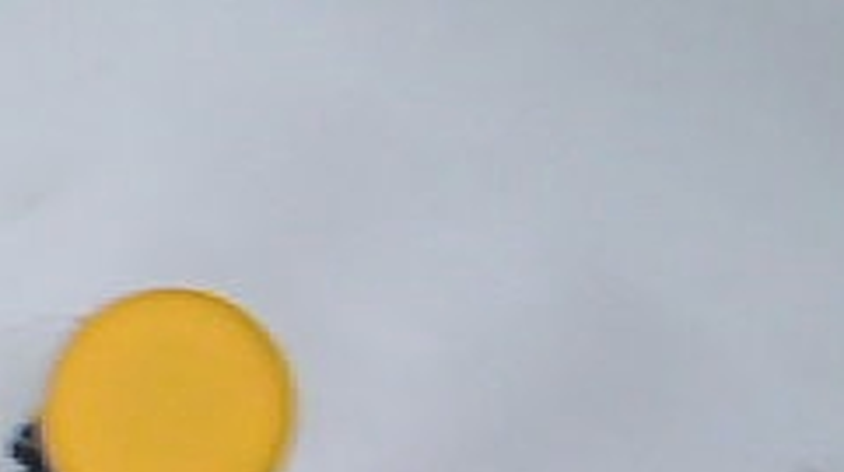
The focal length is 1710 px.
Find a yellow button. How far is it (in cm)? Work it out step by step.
Position in the image: (169, 389)
Edges: (43, 414), (292, 414)
Size in pixels = 292 − 43 = 249 px
Real size ≈ 3.6 cm
Depth = focal length × real size / size in pixels = 1710 × 3.6 / 249 = 24.7 cm
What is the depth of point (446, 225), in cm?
34.5
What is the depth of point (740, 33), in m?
0.364
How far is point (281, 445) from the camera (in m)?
0.252
